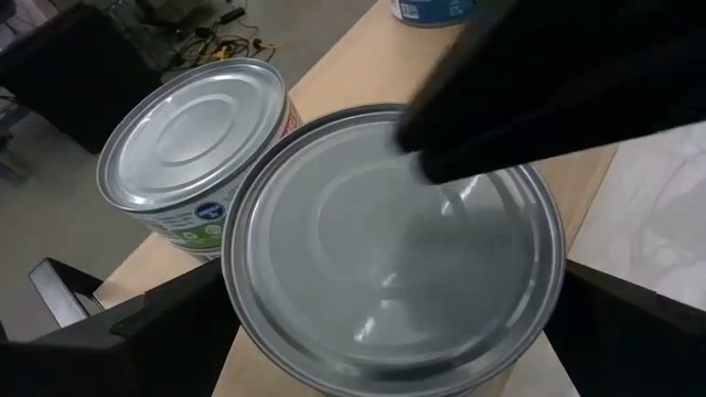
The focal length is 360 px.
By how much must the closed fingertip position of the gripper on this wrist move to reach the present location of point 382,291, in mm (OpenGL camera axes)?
(-4, -1, 28)

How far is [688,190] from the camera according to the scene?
150 millimetres

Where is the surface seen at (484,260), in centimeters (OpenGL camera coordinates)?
(2.9, -1.3, -8.0)

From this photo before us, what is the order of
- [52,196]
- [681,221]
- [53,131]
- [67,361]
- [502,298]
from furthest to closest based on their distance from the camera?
[53,131] > [52,196] > [681,221] > [502,298] > [67,361]

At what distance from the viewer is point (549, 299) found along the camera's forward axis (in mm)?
75

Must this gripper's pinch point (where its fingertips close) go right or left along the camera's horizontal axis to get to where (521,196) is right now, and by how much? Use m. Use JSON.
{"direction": "right", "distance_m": 0.029}

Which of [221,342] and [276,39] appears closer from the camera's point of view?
[221,342]

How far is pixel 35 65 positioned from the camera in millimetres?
1821

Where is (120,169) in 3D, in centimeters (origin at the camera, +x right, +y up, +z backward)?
(-9.6, 1.4, -14.4)

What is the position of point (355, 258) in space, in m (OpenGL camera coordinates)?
(0.000, -0.013, -0.085)

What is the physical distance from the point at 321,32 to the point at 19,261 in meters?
2.06

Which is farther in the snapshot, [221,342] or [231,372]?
[231,372]

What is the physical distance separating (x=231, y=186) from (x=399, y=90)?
0.433 ft

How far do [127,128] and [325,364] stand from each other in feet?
0.46

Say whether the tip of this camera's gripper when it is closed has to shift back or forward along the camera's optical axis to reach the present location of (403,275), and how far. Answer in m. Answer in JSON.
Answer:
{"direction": "back", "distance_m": 0.028}

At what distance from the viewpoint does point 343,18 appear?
2.19m

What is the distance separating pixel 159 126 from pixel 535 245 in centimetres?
15.2

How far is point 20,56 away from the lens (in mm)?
1770

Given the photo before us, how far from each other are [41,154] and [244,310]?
300.2 centimetres

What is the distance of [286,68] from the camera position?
2.06m

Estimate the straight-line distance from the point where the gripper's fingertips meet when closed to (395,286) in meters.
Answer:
0.03

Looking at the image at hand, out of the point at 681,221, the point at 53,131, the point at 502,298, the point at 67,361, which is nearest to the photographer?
the point at 67,361

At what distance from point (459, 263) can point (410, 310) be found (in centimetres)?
1.5

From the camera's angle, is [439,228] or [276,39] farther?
[276,39]

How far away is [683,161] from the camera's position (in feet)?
0.51

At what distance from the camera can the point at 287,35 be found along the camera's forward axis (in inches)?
88.72

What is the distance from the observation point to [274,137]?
13.7cm
